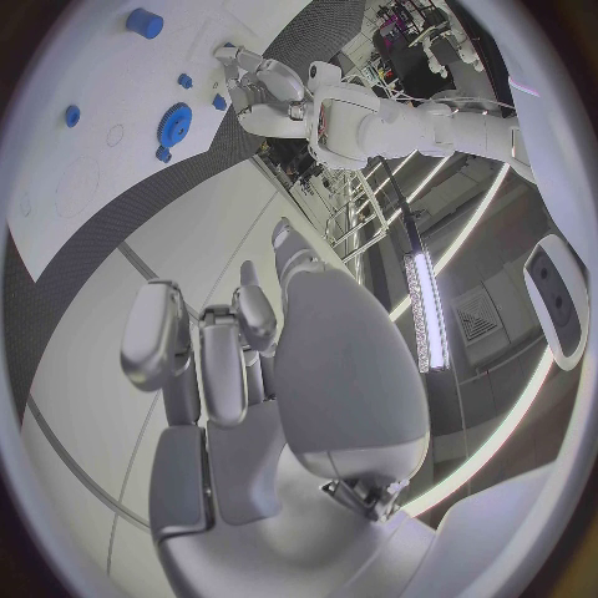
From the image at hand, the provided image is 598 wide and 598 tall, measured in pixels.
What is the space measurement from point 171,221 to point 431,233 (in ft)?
12.431

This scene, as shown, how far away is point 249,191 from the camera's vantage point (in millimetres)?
1181

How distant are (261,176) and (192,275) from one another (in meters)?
0.806

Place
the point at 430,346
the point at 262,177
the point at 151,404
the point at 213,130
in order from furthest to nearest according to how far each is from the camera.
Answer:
1. the point at 262,177
2. the point at 151,404
3. the point at 430,346
4. the point at 213,130

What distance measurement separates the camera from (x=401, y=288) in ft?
8.049

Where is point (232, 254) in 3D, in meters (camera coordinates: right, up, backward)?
(-0.454, 0.270, -1.207)

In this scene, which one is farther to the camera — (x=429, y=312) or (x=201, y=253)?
(x=201, y=253)

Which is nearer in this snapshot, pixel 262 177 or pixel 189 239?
pixel 189 239

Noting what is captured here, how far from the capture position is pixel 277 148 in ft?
5.526

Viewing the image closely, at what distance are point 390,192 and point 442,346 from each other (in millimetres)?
4249

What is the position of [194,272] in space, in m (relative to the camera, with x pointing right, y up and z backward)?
(-0.664, 0.148, -1.030)

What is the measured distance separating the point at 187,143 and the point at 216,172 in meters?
0.272

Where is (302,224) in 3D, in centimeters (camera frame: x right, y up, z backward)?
(7.4, 47.1, -128.0)

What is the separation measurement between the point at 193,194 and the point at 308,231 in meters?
0.864

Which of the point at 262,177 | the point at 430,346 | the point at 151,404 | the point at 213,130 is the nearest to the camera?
the point at 213,130

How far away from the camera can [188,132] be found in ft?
0.713

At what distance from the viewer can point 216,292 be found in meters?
1.150

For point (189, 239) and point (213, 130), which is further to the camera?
point (189, 239)

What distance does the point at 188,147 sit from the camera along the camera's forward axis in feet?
0.831

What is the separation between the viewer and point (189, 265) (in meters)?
1.000

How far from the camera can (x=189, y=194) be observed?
2.953 feet

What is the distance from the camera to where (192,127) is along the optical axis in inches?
8.48

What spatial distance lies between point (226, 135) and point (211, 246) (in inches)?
33.02
